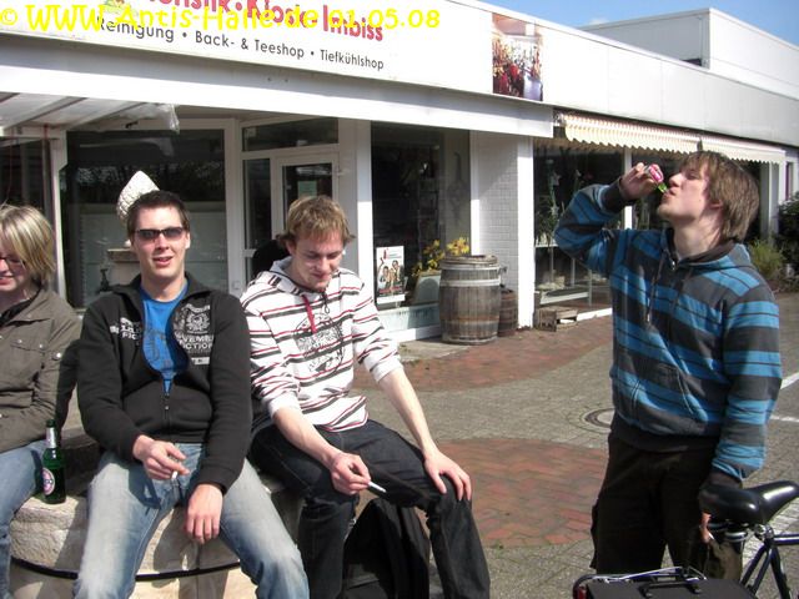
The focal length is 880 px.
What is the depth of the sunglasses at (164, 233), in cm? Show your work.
Edge pixels: (135, 234), (184, 232)
Actual span ≈ 13.7 cm
Span in pixels = √((184 − 135)² + (234 − 232)²) = 49 px
Depth = focal length × actual span ÷ span in pixels = 880 × 13.7 ÷ 49 = 246.0 cm
